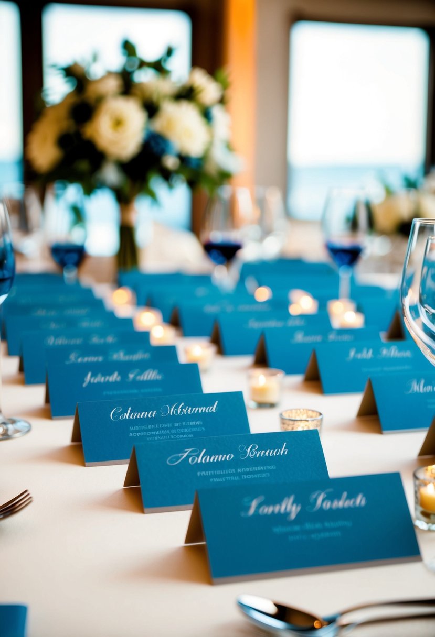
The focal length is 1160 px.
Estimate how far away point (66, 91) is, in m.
2.21
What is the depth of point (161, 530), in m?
1.18
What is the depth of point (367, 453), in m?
1.33
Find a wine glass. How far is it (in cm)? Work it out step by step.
Location: (346, 231)
Endpoints: (343, 298), (347, 188)
Size in pixels = sqrt((347 - 343)^2 + (298 - 188)^2) = 110 px
True size ≈ 17.4 cm
Depth = focal length * true size / size in pixels = 1160 * 17.4 / 110 = 183.5 cm
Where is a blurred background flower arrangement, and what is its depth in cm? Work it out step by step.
Location: (135, 135)
Endpoints: (26, 149), (229, 122)
Size in pixels = sqrt((229 - 26)^2 + (149 - 122)^2) = 205 px
True size ≈ 37.6 cm
Depth = focal length * true size / size in pixels = 1160 * 37.6 / 205 = 212.8 cm
